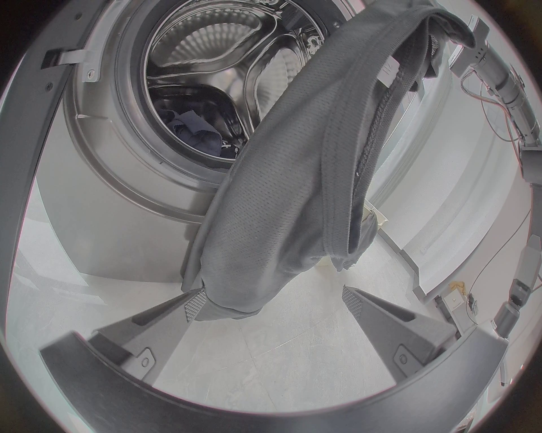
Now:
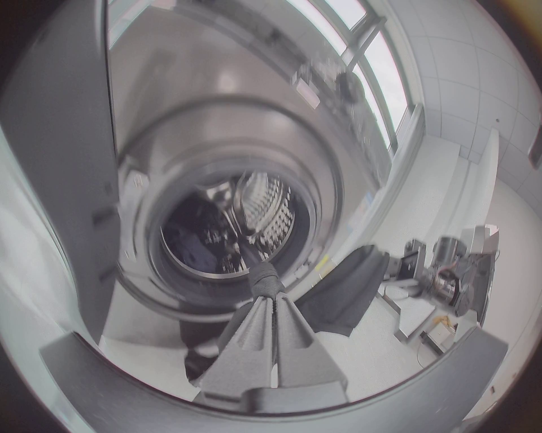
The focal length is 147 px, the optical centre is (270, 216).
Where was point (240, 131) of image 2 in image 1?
out of view
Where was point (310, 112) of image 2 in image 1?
out of view
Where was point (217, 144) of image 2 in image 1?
out of view
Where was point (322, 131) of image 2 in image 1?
out of view
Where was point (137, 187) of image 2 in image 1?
out of view
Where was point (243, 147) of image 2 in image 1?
out of view
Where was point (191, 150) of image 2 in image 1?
out of view
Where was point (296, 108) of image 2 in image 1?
out of view
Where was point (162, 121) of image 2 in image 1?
out of view
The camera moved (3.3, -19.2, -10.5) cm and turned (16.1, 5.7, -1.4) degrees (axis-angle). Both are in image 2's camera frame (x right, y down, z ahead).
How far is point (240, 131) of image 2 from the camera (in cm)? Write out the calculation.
Same point in image 1: out of view, so can't triangulate
Depth ≈ 16.4 cm
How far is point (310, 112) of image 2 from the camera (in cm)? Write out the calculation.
Same point in image 1: out of view, so can't triangulate
Depth ≈ 17.6 cm
